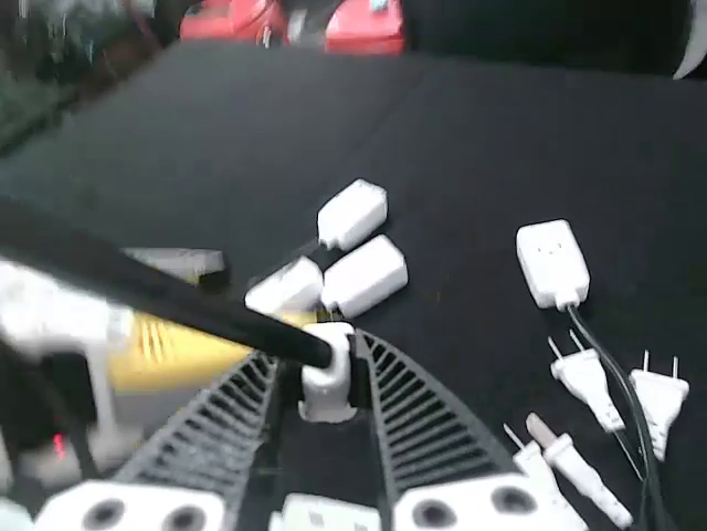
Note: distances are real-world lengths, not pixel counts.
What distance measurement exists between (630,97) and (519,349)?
0.767 ft

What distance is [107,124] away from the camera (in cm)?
58.1

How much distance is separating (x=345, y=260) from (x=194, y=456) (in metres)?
0.247

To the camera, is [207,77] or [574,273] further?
[207,77]

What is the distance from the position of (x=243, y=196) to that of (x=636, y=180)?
0.296 metres

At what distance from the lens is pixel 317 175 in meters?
0.423

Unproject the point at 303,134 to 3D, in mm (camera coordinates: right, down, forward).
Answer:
(-41, -116, 467)

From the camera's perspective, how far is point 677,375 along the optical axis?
9.66 inches

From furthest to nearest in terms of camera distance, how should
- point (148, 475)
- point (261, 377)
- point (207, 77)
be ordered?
point (207, 77) → point (261, 377) → point (148, 475)

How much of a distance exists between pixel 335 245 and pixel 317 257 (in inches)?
0.71

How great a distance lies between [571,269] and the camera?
10.98 inches

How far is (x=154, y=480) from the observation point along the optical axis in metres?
0.082

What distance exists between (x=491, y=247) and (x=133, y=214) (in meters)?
0.317

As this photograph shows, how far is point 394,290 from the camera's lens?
324mm

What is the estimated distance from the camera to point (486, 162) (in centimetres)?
37.8

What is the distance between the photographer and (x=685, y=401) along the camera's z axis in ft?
0.778

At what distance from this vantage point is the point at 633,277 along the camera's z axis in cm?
28.6

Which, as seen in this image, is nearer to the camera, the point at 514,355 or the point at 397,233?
the point at 514,355

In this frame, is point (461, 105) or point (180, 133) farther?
point (180, 133)

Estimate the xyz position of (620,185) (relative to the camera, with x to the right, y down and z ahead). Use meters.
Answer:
(0.179, -0.049, 0.330)

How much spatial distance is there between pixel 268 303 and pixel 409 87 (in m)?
0.265

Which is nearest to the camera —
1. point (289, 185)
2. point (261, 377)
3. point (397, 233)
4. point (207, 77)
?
point (261, 377)

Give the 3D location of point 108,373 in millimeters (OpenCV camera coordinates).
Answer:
(-67, 32, 142)
